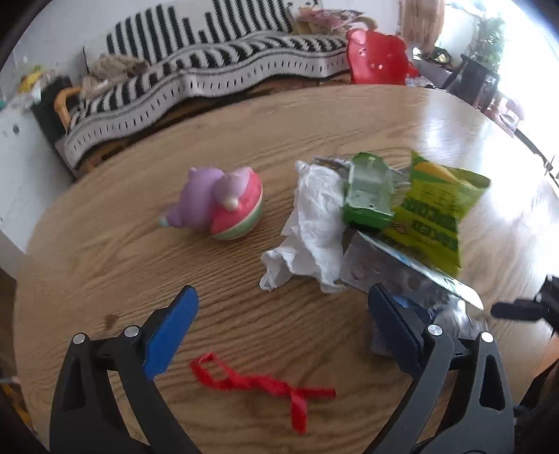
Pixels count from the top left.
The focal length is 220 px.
Can you see whether the spot at pixel (307, 331) or the spot at pixel (414, 138) is farther from the camera?
The spot at pixel (414, 138).
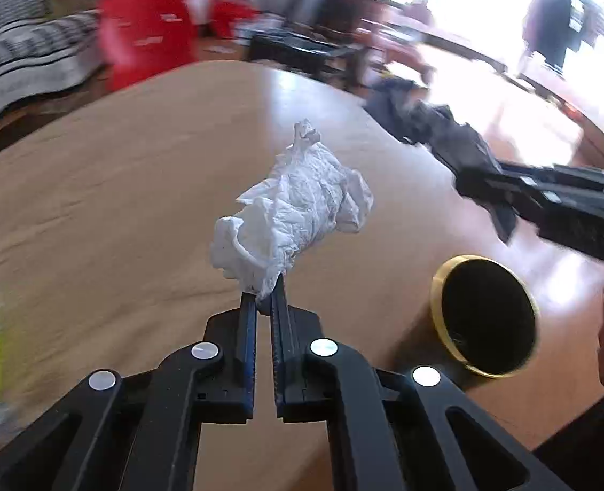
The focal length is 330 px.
Can you see whether the spot at pixel (61, 230) or the spot at pixel (458, 144) is farther from the camera?
The spot at pixel (61, 230).
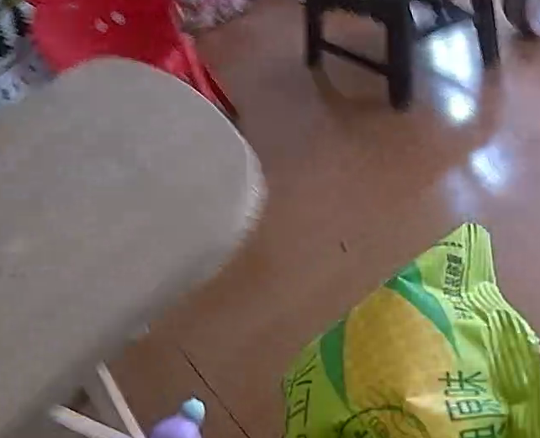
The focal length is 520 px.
Can you see whether the spot at pixel (467, 308) or the spot at pixel (49, 224) is farther from the camera?
The spot at pixel (49, 224).
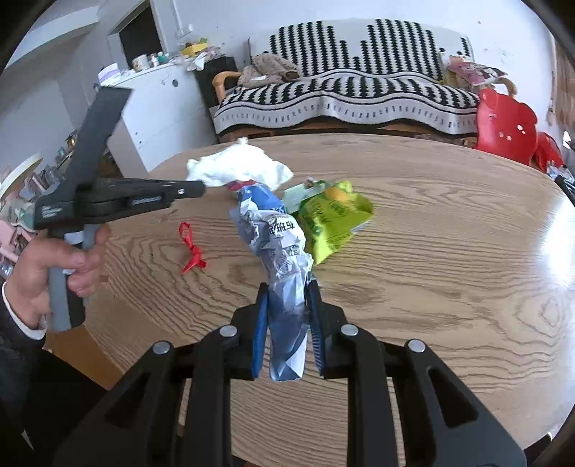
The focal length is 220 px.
Can you see whether the spot at pixel (258, 306) or the spot at pixel (362, 126) is farther from the camera?
The spot at pixel (362, 126).
